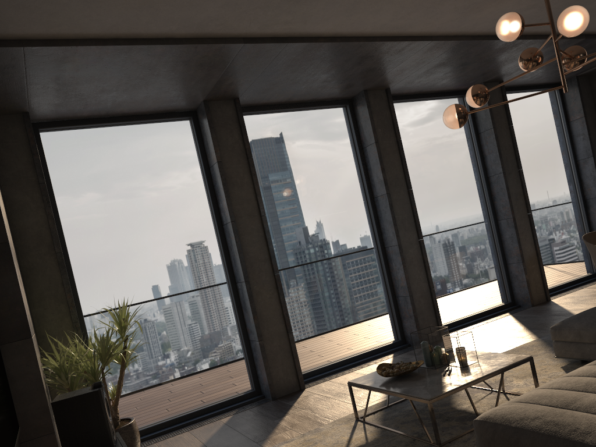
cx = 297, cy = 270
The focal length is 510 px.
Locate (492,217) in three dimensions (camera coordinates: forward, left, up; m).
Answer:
(6.94, -2.62, 0.72)

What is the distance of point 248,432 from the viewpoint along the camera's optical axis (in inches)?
167

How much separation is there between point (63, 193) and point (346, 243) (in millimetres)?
2993

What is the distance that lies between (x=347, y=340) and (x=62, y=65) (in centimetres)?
385

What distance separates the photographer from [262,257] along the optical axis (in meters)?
5.16

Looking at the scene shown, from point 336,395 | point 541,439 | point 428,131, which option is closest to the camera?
point 541,439

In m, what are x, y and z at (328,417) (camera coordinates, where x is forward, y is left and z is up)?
(4.17, -0.25, -1.19)

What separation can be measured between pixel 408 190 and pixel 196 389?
326cm

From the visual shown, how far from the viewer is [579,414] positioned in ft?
7.42

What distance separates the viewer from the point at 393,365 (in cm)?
390

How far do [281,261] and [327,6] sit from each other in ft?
8.50

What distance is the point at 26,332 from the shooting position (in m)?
3.14

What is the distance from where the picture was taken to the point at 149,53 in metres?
3.75

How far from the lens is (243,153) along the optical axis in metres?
5.16

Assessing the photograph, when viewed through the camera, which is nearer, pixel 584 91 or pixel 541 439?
pixel 541 439

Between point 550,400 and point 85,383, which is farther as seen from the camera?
point 85,383

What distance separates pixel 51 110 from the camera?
4.39m

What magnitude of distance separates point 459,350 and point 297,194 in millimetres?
2794

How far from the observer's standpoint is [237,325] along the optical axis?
527 centimetres

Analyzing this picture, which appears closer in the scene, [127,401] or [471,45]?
[127,401]

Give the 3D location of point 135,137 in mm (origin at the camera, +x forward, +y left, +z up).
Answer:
(4964, 1571, 1284)

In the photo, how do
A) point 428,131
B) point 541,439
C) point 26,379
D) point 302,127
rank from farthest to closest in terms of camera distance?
point 428,131 > point 302,127 > point 26,379 > point 541,439

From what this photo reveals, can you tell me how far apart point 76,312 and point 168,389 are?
3.81 ft
